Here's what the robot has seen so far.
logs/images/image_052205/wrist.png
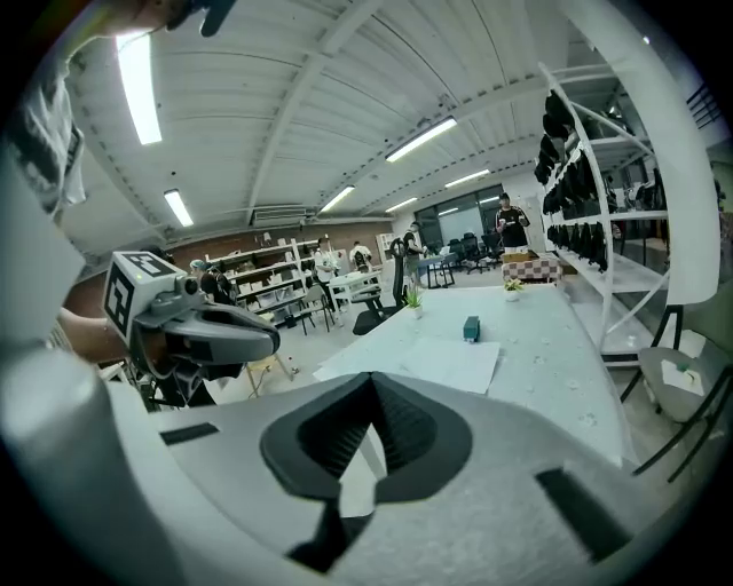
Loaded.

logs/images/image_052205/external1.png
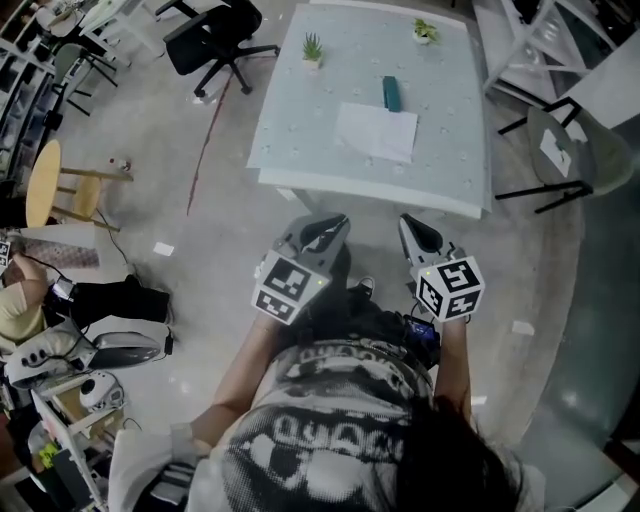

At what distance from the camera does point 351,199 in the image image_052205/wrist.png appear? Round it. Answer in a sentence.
The camera depth at point 351,199 in the image image_052205/wrist.png is 4.8 metres.
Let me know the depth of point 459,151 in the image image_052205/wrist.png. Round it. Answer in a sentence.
Point 459,151 in the image image_052205/wrist.png is at a depth of 2.9 metres.
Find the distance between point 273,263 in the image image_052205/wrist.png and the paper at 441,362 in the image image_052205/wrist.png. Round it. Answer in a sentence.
Point 273,263 in the image image_052205/wrist.png and the paper at 441,362 in the image image_052205/wrist.png are 4.6 metres apart.
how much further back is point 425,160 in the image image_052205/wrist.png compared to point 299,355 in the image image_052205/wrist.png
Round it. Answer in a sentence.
The additional distance from the camera to point 425,160 in the image image_052205/wrist.png, beyond point 299,355 in the image image_052205/wrist.png, is 1.0 metres.
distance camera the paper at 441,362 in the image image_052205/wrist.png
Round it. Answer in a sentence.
In camera coordinates, the paper at 441,362 in the image image_052205/wrist.png has a depth of 0.4 metres.
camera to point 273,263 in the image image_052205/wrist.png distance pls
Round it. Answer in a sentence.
The image puts point 273,263 in the image image_052205/wrist.png at a depth of 4.1 metres.
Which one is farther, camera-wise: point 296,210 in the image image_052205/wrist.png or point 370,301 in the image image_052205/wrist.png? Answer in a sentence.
Comparing point 296,210 in the image image_052205/wrist.png with point 370,301 in the image image_052205/wrist.png, the object at greater depth is point 296,210 in the image image_052205/wrist.png.
